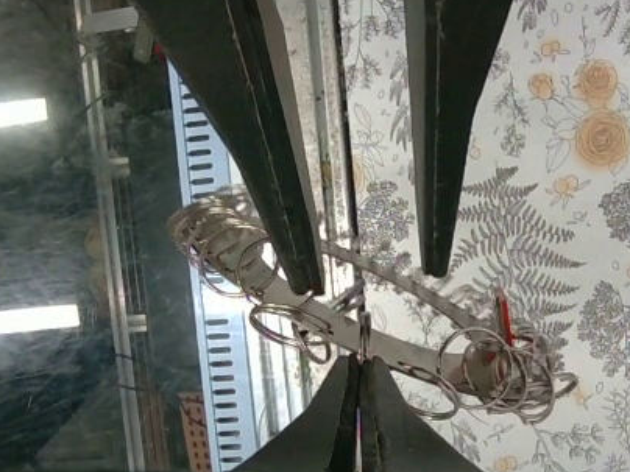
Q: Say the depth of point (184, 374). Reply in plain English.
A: It's about 48.8cm away.
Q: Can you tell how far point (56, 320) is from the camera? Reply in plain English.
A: 50.9cm.
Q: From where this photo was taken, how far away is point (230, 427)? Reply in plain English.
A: Estimated at 48.0cm.
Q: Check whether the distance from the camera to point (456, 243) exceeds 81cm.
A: No
